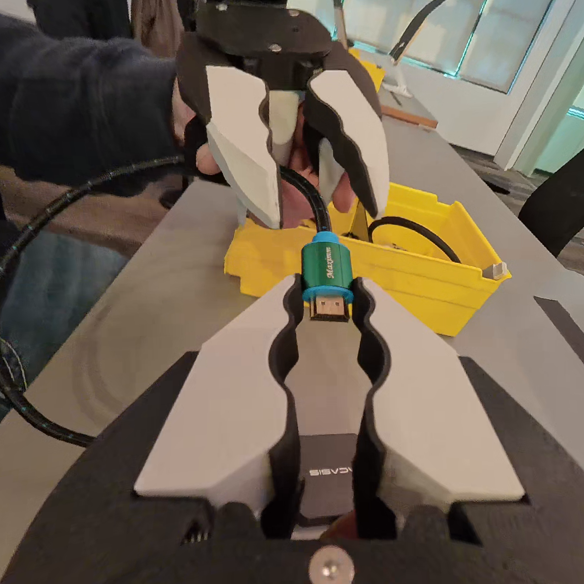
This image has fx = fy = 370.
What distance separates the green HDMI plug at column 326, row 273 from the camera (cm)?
13.5cm.

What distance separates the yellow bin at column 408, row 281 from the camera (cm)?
38.6cm.

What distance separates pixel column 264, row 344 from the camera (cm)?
9.7cm.

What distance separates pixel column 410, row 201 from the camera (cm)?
53.8cm.

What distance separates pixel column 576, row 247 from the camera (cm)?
285.5cm.

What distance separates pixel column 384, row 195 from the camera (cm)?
16.7cm.

